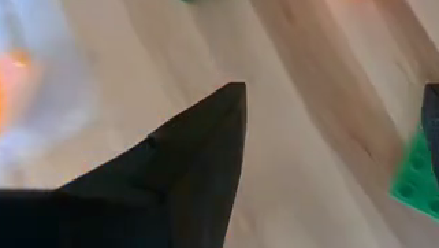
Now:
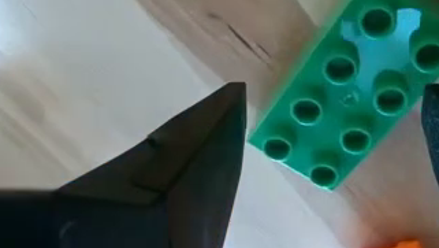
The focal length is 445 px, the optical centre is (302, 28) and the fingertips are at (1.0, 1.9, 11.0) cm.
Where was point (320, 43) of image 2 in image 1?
[412, 149]
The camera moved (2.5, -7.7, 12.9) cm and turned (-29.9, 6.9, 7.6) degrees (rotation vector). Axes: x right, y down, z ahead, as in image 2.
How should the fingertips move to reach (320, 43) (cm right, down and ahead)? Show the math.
Match in image 1: (412, 149)
Lens distortion: small
Without the rotation = (412, 149) rotated by (29.9, -6.9, -7.6) degrees = (355, -100)
Disparity in y = -100 - 43 = -143 px
Pixels from centre = -100 - 28 = -128 px
Depth = (focal length × move down - pixels from centre × move ahead) / disparity = (445 × (-7.7) - (-128) × 12.9) / (-143) = (-3426.5 - (-1651.2)) / (-143) = -1775.3 / (-143) = 12.4 cm
Right of the camera = (x - centre x) × depth / focal length = (320 - 302) × 12.4 / 445 = 0.5 cm
Down from the camera = (y - centre y) × depth / focal length = (43 - 28) × 12.4 / 445 = 0.4 cm
Offset = (right, down, depth) - fingertips = (0.5, 0.4, 12.4) - (1.0, 1.9, 11.0) = (-0.5, -1.5, 1.4) cm
Between the fingers? no
